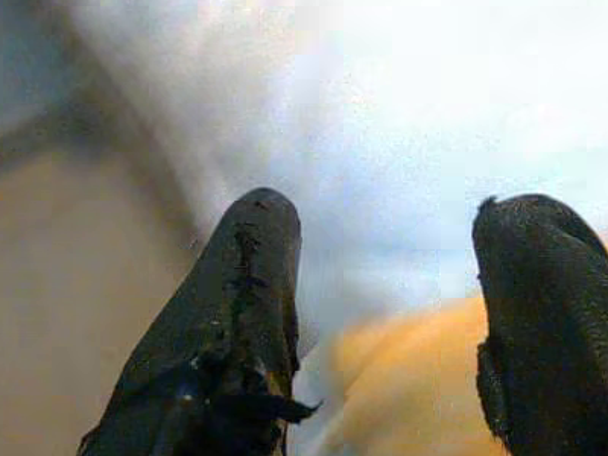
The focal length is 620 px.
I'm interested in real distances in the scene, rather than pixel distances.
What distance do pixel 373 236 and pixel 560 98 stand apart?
12.0cm

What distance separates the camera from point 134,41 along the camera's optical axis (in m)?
0.486

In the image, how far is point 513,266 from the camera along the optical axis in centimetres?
8.5

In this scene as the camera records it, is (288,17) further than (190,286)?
Yes

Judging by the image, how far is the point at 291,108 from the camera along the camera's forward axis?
1.198 ft

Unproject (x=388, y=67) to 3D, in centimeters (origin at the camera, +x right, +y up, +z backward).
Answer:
(4.9, 9.3, -35.1)

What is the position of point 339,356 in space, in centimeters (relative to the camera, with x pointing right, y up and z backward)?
(1.6, -5.7, -28.1)

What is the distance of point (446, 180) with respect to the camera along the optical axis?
0.978 ft

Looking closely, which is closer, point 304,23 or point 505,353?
point 505,353

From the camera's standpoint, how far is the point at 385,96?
1.112ft

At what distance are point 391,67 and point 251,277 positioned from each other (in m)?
0.296

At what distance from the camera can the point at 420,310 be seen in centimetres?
28.4

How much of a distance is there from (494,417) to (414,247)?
0.663 feet

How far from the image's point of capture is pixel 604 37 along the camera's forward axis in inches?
12.97

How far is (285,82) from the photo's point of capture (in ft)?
1.236

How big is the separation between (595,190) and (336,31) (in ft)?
0.636

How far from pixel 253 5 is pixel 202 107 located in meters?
0.085

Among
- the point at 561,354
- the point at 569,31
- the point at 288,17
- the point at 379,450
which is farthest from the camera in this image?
the point at 288,17

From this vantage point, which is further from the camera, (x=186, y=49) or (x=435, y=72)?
(x=186, y=49)

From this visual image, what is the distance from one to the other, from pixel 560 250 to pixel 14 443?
1012 mm

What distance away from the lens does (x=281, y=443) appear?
0.072 metres

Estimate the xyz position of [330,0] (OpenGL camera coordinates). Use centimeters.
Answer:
(1.7, 15.4, -40.8)

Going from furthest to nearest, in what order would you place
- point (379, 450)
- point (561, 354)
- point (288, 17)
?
point (288, 17) → point (379, 450) → point (561, 354)
